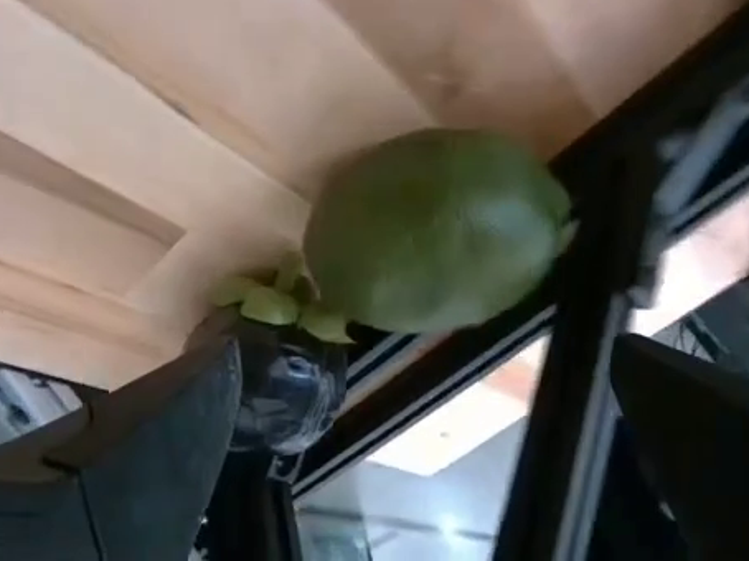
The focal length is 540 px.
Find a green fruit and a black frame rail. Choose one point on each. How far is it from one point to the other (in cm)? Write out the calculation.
Green fruit: at (439, 228), depth: about 16.4 cm
Black frame rail: at (571, 347), depth: about 18.3 cm
Offset in the image plane: about 6.2 cm
Depth offset = 18.3 - 16.4 = 1.9 cm
Straight-line distance = sqrt(offset in the image plane^2 + depth offset^2) = sqrt(6.2^2 + 1.9^2) = 6.5 cm
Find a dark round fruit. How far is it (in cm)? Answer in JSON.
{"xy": [282, 386], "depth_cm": 18.3}
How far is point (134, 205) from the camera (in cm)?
17.6
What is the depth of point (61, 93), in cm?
14.5
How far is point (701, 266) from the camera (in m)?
0.287
